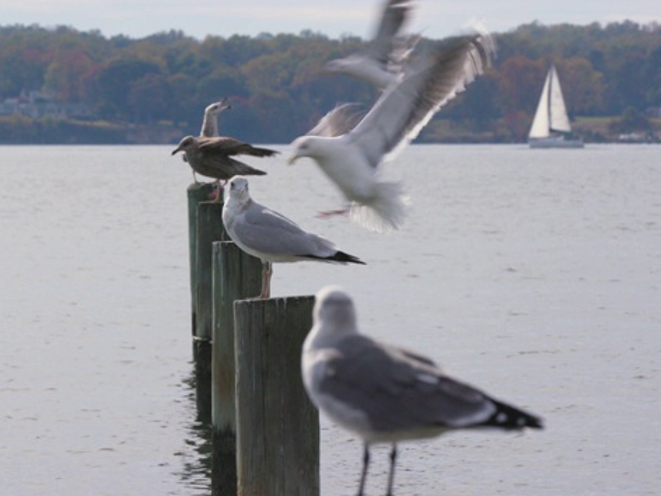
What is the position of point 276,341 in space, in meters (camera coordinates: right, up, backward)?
(-0.28, -0.48, -8.94)

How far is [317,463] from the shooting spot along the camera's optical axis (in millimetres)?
9225

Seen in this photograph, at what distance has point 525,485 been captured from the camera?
14533 mm

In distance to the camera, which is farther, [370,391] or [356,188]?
[356,188]

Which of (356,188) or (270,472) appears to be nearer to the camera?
(270,472)

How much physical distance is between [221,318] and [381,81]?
2.49m

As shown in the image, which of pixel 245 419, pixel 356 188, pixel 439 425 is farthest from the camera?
pixel 356 188

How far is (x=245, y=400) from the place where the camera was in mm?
9059

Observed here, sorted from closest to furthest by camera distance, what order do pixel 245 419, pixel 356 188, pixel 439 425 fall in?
pixel 439 425
pixel 245 419
pixel 356 188

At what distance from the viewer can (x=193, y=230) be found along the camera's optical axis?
16.8 metres

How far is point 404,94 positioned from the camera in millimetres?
12786

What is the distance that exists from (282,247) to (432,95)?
2.41 metres

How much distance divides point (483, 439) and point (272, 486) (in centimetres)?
717

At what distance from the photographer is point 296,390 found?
9.01m

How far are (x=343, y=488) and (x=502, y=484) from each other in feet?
4.57

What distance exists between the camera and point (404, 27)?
13.6m

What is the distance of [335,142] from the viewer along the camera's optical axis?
1220 cm

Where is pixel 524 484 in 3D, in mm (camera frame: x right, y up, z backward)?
(1639, -1994, -14572)

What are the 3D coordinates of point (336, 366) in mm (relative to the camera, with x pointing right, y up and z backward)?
(25, -463, -6750)

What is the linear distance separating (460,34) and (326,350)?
20.2 feet

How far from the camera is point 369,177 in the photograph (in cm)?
1232

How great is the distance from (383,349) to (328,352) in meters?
0.22
